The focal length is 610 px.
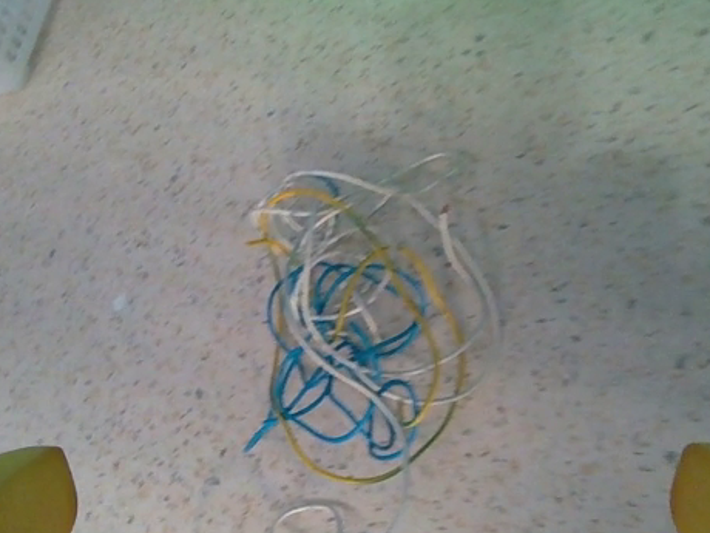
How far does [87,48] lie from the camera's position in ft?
1.277

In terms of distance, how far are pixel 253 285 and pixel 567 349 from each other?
14.0 centimetres

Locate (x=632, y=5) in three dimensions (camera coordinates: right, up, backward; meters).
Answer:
(0.118, 0.111, -0.252)

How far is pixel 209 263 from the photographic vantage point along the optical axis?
0.295 meters

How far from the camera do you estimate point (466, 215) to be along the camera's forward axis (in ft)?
0.825

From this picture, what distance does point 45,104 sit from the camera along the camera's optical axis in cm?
38.7

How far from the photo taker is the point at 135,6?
0.384 m

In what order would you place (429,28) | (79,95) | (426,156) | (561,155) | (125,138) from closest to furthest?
(561,155), (426,156), (429,28), (125,138), (79,95)

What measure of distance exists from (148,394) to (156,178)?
0.116 metres

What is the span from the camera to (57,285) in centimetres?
32.9

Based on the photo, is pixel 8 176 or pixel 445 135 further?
pixel 8 176

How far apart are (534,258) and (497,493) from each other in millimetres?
88

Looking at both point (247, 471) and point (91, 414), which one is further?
point (91, 414)

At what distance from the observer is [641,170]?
0.753 feet

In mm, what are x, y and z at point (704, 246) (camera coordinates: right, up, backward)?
(125, 7, -213)

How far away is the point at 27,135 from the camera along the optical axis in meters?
0.384

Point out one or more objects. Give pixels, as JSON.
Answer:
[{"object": "cables", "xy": [351, 354]}]

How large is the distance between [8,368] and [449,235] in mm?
246
